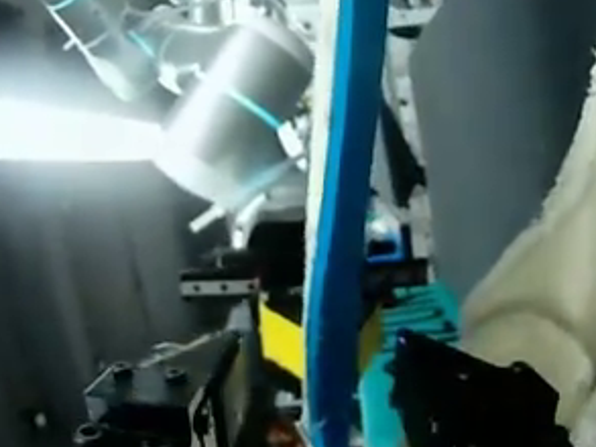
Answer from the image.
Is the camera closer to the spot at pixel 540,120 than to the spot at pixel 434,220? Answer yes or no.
yes
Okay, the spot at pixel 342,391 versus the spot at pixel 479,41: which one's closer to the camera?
spot at pixel 342,391
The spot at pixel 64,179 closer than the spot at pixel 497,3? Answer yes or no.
no
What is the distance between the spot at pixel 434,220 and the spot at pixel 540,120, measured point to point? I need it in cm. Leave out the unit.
44.3
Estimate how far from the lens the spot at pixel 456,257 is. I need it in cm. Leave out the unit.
57.1
